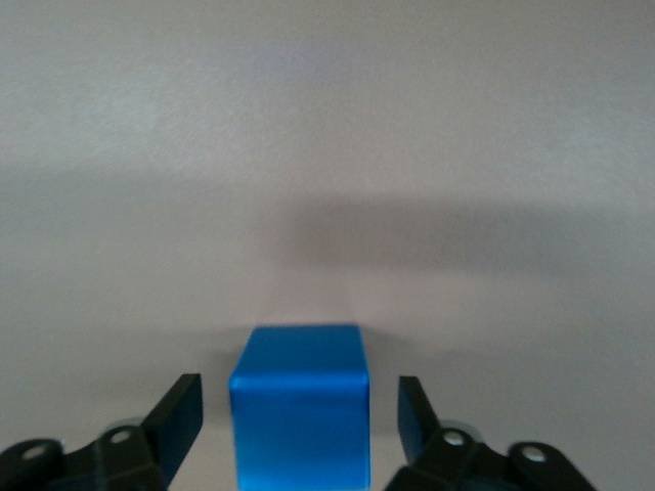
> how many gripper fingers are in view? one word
Two
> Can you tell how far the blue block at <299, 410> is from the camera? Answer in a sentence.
The blue block at <299, 410> sits 14.1 cm from the camera.
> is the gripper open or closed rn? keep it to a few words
Open, fingers apart
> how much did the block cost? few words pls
Can't tell from a photo
